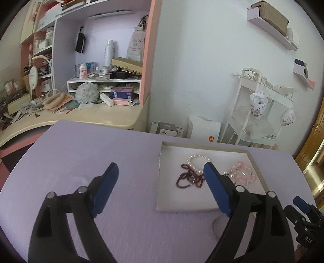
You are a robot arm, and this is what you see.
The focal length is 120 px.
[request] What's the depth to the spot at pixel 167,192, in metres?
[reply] 0.24 metres or so.
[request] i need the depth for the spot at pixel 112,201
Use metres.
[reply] Depth: 0.20 metres.
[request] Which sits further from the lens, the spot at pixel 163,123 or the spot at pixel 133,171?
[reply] Probably the spot at pixel 163,123.
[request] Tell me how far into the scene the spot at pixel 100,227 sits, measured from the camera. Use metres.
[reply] 0.15 metres.
